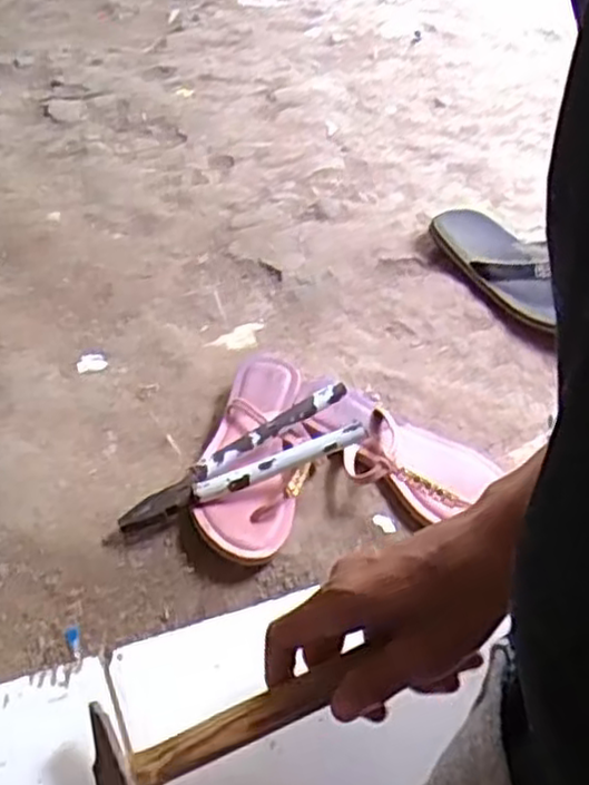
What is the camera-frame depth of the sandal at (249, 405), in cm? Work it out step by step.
Opposite edges: (285, 362), (226, 559)
True size across the view ≈ 18.6 cm
Size in pixels = √((285 - 226)² + (559 - 362)²) = 206 px
Focal length ≈ 810 px
Distance from the camera = focal length × true size / size in pixels = 810 × 18.6 / 206 = 73.1 cm
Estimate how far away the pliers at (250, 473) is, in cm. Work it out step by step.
Opposite edges: (125, 533), (355, 424)
True size across the view ≈ 21.6 cm
Size in pixels = √((355 - 125)² + (533 - 424)²) = 255 px
Distance from the camera = focal length × true size / size in pixels = 810 × 21.6 / 255 = 68.6 cm
